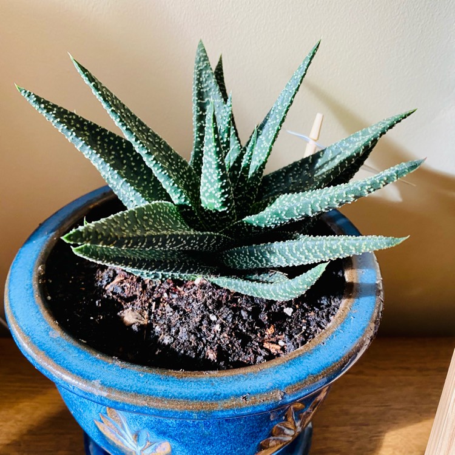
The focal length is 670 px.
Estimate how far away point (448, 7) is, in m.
0.330
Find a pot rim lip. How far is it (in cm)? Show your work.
Pixel: (181, 393)
Edges: (8, 323), (363, 347)
Apparent size = √((363 − 8)² + (347 − 323)²) = 356 px
True size ≈ 13.9 cm
Distance from the camera = focal length × true size / apparent size = 670 × 13.9 / 356 = 26.2 cm
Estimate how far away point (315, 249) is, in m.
0.259
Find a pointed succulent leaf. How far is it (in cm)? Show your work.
Pixel: (320, 200)
Edges: (227, 231), (422, 160)
Apparent size = √((422 − 227)² + (231 − 160)²) = 208 px
True size ≈ 8.1 cm
Distance from the camera = focal length × true size / apparent size = 670 × 8.1 / 208 = 26.1 cm
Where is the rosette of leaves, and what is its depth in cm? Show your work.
Pixel: (221, 191)
Edges: (20, 91), (400, 239)
Apparent size = √((400 − 20)² + (239 − 91)²) = 408 px
True size ≈ 17.2 cm
Distance from the camera = focal length × true size / apparent size = 670 × 17.2 / 408 = 28.2 cm
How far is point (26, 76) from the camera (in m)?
0.336
